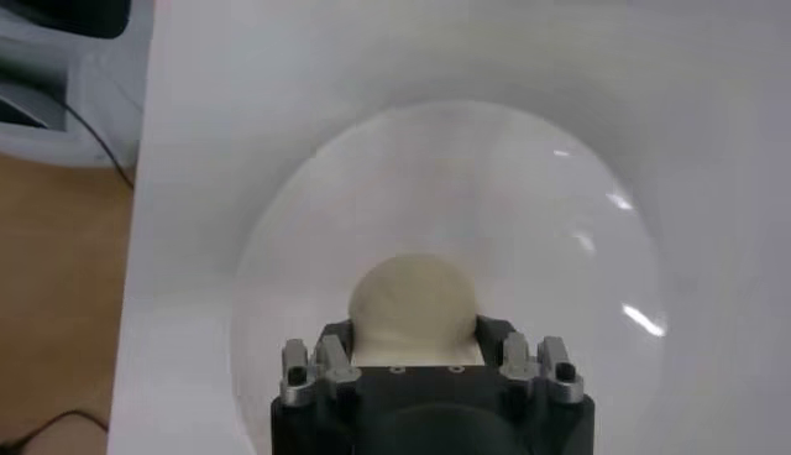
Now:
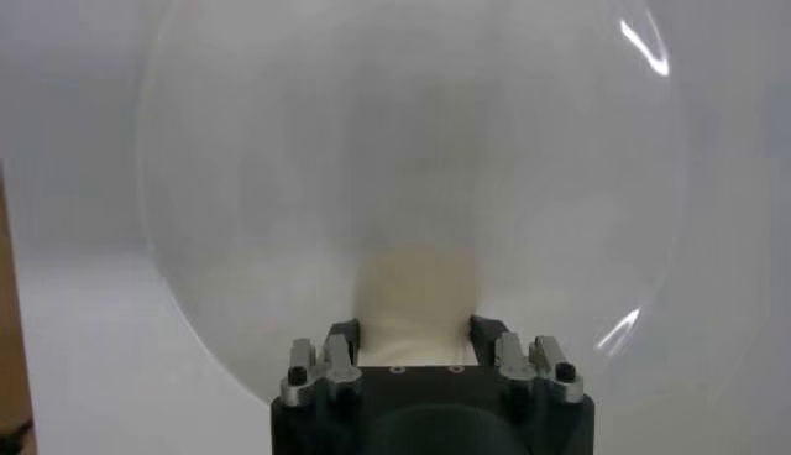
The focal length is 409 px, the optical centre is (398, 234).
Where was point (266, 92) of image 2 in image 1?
[333, 252]
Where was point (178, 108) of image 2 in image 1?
[266, 262]
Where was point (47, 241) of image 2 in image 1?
[145, 346]
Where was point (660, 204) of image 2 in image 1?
[643, 369]
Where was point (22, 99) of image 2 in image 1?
[152, 238]
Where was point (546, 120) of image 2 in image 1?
[552, 290]
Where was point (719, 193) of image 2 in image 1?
[698, 361]
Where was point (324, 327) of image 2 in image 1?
hidden
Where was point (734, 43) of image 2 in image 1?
[717, 238]
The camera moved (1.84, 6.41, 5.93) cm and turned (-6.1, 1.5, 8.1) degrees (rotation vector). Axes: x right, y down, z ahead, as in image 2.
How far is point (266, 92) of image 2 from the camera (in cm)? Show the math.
Match in image 1: (333, 252)
Lens distortion: small
Corrected for the turn = (333, 252) rotated by (6.1, -1.5, -8.1) degrees = (322, 218)
Shift in y = 218 - 92 = 126 px
Pixels from centre = 218 - 234 = -16 px
Depth = (focal length · move down - pixels from centre · move ahead) / shift = (409 · 6.41 - (-16) · 5.93) / 126 = (2621.69 - (-94.88)) / 126 = 2716.57 / 126 = 21.6 cm
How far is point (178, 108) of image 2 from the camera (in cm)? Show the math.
Match in image 1: (266, 262)
Lens distortion: small
Corrected for the turn = (266, 262) rotated by (6.1, -1.5, -8.1) degrees = (257, 238)
Shift in y = 238 - 108 = 130 px
Pixels from centre = 238 - 234 = 4 px
Depth = (focal length · move down - pixels from centre · move ahead) / shift = (409 · 6.41 - 4 · 5.93) / 130 = (2621.69 - 23.72) / 130 = 2597.97 / 130 = 20.0 cm
